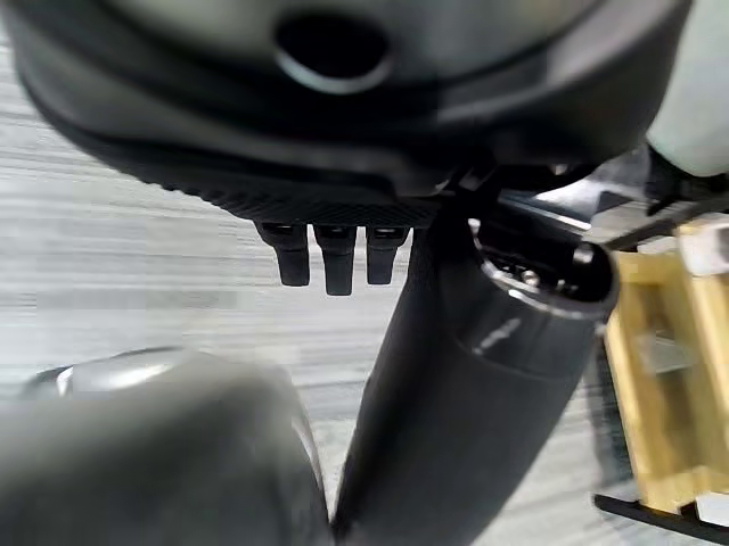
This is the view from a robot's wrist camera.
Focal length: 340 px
For this photo, is the spot at (580, 241) or the spot at (257, 34) closer to the camera?
The spot at (257, 34).
Is it the spot at (500, 251) or the spot at (616, 42) that's farther from the camera?
The spot at (500, 251).
Which of the spot at (329, 388) and the spot at (455, 302) is at the greater distance from the camera?
The spot at (329, 388).
What's the 3D distance the spot at (484, 521) to the spot at (616, 42)? (in inches) A rough figure will do.
4 inches.
Quick one: depth of the spot at (484, 521)? (in inches) A rough figure will do.
3 inches.
how far is the spot at (257, 34) from the spot at (455, 302) in real life
(in inches) A rough figure will do.
2 inches.
